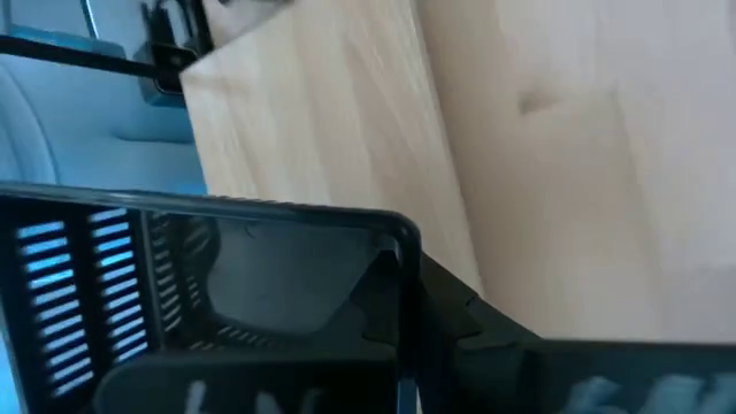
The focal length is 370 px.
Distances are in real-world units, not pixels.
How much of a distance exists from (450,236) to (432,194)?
0.023 meters

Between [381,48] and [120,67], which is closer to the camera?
[381,48]

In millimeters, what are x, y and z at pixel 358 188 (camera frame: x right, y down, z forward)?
(-6, -12, 215)

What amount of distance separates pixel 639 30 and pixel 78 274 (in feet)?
0.893

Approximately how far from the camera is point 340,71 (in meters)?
0.210

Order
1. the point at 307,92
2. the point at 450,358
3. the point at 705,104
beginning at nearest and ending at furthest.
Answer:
the point at 450,358 < the point at 705,104 < the point at 307,92

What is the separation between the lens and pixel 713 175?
0.168m

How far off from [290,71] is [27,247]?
0.516 ft

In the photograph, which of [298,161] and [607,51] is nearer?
[607,51]

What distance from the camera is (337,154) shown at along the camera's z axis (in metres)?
0.219

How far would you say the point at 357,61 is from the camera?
0.671ft

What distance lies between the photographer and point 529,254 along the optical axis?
21.2cm

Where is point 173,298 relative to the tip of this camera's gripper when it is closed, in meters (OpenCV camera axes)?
(-0.101, 0.023, 0.061)

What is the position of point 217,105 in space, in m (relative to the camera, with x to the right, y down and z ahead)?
(-0.110, -0.076, 0.269)

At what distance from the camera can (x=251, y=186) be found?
260 mm

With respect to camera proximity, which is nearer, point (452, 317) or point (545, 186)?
point (452, 317)

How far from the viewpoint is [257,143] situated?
25.2 centimetres

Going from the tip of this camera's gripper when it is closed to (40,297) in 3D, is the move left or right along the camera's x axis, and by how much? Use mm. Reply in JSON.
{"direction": "left", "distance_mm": 135}

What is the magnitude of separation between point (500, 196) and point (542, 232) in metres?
0.031

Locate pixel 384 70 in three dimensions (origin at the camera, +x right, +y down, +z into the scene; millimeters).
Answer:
(9, -74, 197)

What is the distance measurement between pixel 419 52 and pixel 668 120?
0.405 ft

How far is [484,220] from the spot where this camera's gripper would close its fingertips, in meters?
0.128

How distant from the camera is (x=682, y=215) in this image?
0.574 ft

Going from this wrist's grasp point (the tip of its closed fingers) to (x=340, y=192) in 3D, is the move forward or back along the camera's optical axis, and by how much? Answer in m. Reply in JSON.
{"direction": "forward", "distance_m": 0.112}

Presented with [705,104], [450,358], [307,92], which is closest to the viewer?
[450,358]

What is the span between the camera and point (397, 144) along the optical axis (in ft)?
0.651
